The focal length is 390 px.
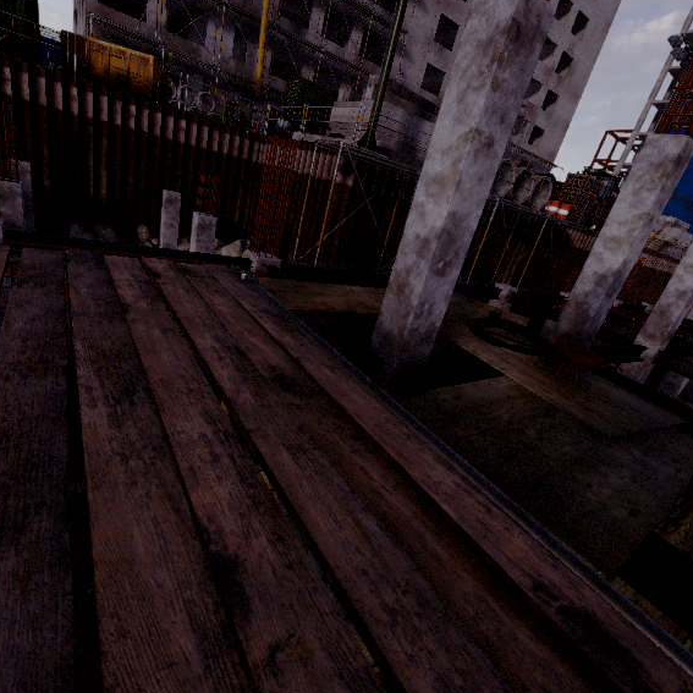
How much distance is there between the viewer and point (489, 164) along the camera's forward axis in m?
4.59

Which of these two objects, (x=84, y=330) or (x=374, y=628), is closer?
(x=374, y=628)

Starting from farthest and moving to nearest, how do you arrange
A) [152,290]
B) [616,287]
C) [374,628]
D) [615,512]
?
1. [616,287]
2. [615,512]
3. [152,290]
4. [374,628]

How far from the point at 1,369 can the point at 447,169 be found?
4564 mm

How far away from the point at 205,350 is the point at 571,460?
411cm

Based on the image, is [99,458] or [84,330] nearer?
[99,458]

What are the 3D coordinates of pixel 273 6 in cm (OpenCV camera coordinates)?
(-568, -2601, 3053)

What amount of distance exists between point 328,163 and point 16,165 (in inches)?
372

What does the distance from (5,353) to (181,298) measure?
0.85 meters

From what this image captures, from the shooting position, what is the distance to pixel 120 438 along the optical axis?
3.04 ft

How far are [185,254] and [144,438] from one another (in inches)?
314

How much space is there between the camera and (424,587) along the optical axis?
0.77m

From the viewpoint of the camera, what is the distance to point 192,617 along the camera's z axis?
23.8 inches

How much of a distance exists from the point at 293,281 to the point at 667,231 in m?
39.5

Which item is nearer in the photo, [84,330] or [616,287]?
[84,330]

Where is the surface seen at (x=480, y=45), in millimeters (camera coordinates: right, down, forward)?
(1389, -3115, 4178)

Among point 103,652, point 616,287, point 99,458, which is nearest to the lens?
point 103,652

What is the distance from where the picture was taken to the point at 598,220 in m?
30.7

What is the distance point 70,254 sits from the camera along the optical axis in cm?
210

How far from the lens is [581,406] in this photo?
5.49m

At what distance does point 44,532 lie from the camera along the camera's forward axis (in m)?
0.67

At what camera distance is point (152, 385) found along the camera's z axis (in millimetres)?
1158

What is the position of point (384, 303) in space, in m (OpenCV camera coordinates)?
(0.51, -0.58, 5.43)
